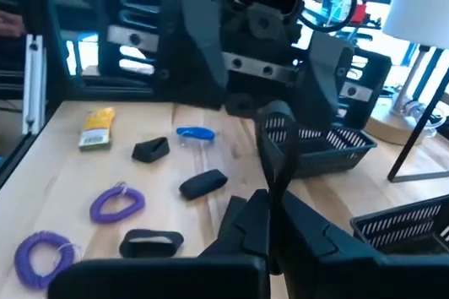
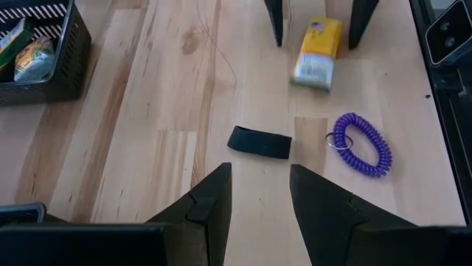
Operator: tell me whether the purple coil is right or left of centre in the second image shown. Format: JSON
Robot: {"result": "right"}
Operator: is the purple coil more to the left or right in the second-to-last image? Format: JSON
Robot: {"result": "left"}
